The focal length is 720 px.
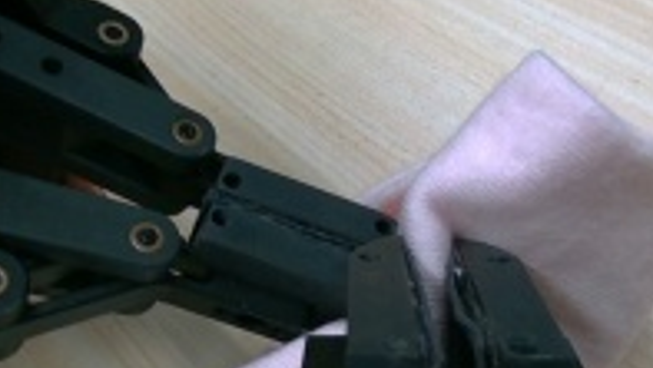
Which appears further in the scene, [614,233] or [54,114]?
[54,114]

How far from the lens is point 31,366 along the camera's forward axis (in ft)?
0.58

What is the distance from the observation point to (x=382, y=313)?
0.08 m

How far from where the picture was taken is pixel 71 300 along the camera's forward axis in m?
0.11

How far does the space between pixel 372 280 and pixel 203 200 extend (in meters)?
0.04

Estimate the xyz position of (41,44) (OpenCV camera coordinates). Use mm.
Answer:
(-46, -22, 122)

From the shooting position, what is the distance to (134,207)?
11.3 cm

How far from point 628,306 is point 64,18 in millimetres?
101

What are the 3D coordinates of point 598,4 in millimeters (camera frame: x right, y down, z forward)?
(67, -44, 179)

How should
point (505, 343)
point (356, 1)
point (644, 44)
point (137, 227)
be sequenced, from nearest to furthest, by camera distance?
1. point (505, 343)
2. point (137, 227)
3. point (644, 44)
4. point (356, 1)

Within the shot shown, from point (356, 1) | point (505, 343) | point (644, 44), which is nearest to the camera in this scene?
point (505, 343)

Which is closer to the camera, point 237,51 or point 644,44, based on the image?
point 644,44

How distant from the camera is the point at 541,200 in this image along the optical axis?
0.09 meters

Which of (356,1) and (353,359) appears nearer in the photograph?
(353,359)

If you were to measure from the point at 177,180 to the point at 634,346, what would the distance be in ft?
0.30

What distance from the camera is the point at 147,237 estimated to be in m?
0.11

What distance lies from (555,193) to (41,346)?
0.14 metres

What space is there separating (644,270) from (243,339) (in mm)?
94

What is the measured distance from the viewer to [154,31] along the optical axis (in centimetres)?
22.6

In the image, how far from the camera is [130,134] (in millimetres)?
120

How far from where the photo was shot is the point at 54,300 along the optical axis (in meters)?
0.11

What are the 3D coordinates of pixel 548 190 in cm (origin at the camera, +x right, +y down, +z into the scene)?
(2.7, 0.1, 8.5)
